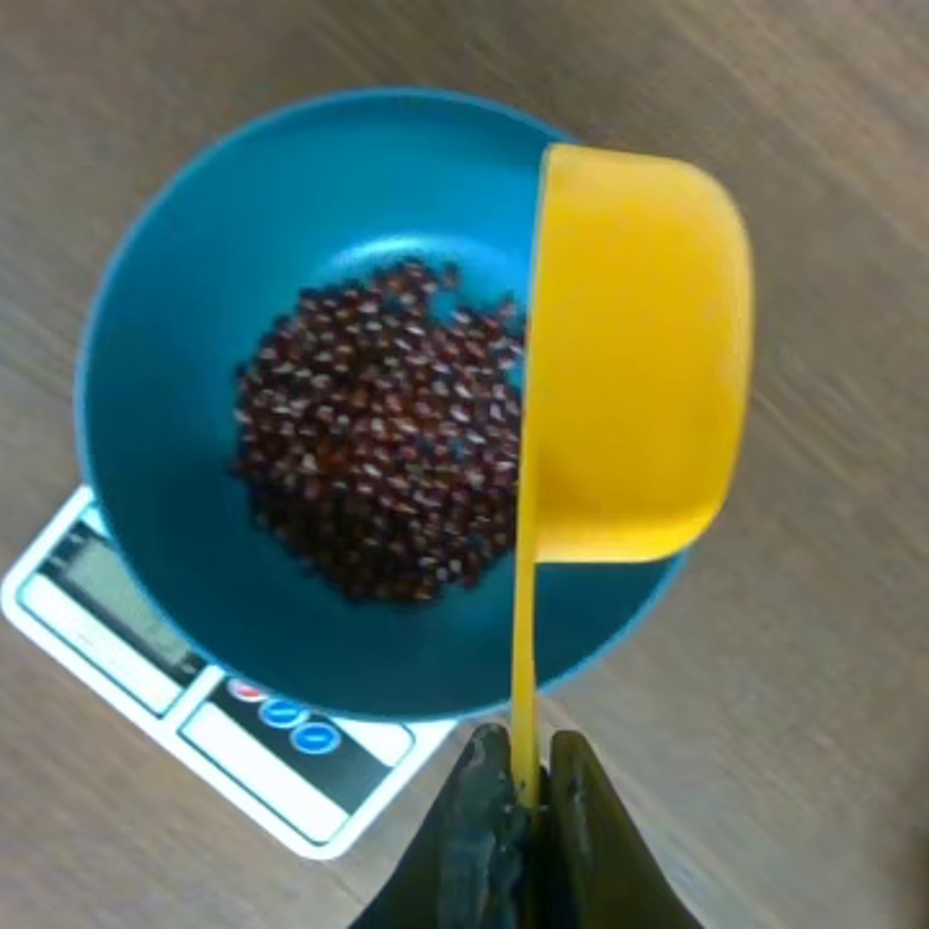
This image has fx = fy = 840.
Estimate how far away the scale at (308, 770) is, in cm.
29.7
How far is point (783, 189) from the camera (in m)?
0.343
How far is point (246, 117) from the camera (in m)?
0.322
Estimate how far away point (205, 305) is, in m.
0.251
